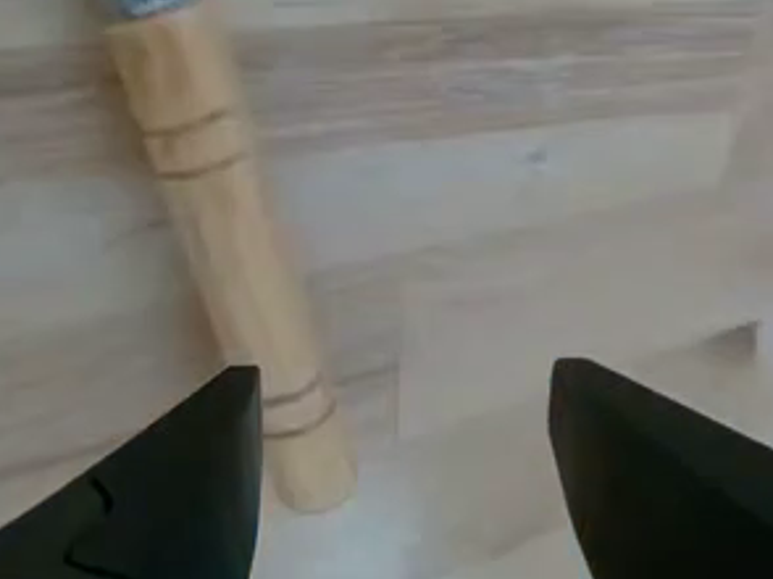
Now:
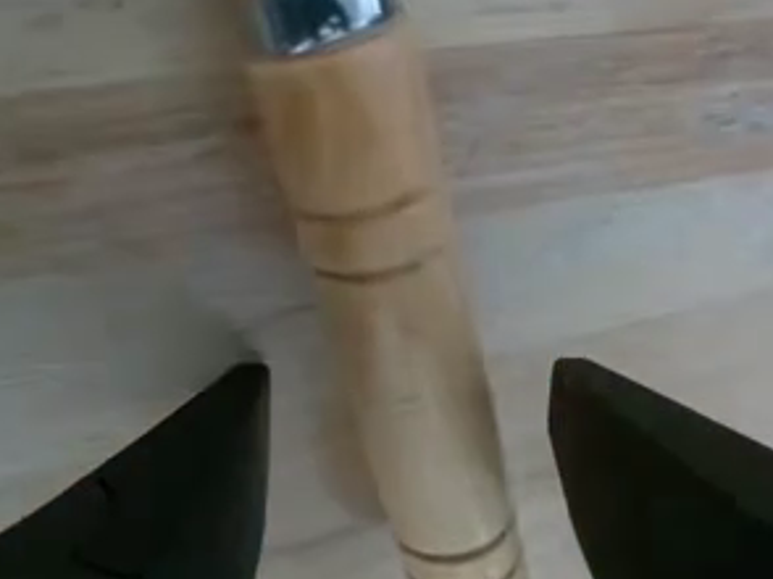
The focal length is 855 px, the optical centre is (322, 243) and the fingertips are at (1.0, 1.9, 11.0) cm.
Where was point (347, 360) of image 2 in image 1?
[187, 241]
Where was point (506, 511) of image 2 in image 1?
[316, 365]
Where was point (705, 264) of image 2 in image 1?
[473, 202]
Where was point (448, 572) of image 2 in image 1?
[276, 413]
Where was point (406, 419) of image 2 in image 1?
[227, 279]
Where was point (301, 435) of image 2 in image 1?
[164, 328]
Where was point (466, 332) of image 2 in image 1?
[277, 231]
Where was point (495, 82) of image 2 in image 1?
[288, 56]
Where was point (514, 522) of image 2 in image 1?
[321, 367]
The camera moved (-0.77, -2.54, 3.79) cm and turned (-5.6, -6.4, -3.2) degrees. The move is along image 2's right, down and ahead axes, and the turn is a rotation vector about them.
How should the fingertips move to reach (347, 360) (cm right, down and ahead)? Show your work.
In image 1: (187, 241)
Lens distortion: small
Without the rotation = (187, 241) rotated by (5.6, 6.4, 3.2) degrees = (286, 153)
Disparity in y = 153 - 360 = -207 px
Pixels from centre = 153 - 243 = -90 px
Depth = (focal length * move down - pixels from centre * move ahead) / disparity = (855 * (-2.54) - (-90) * 3.79) / (-207) = (-2171.7 - (-341.1)) / (-207) = -1830.6 / (-207) = 8.8 cm
Right of the camera = (x - centre x) * depth / focal length = (347 - 322) * 8.8 / 855 = 0.3 cm
Down from the camera = (y - centre y) * depth / focal length = (360 - 243) * 8.8 / 855 = 1.2 cm
From the fingertips = (right, down, depth) - fingertips = (0.3, 1.2, 8.8) - (1.0, 1.9, 11.0) = (-0.7, -0.7, -2.2) cm
Would closing now pinch that exact spot? maybe
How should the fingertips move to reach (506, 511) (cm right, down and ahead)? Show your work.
In image 1: (316, 365)
Lens distortion: small
Without the rotation = (316, 365) rotated by (5.6, 6.4, 3.2) degrees = (407, 283)
Disparity in y = 283 - 511 = -228 px
Pixels from centre = 283 - 243 = 40 px
Depth = (focal length * move down - pixels from centre * move ahead) / disparity = (855 * (-2.54) - 40 * 3.79) / (-228) = (-2171.7 - 151.6) / (-228) = -2323.3 / (-228) = 10.2 cm
Right of the camera = (x - centre x) * depth / focal length = (506 - 322) * 10.2 / 855 = 2.2 cm
Down from the camera = (y - centre y) * depth / focal length = (511 - 243) * 10.2 / 855 = 3.2 cm
From the fingertips = (right, down, depth) - fingertips = (2.2, 3.2, 10.2) - (1.0, 1.9, 11.0) = (1.2, 1.3, -0.8) cm
Would closing now pinch that exact spot? yes
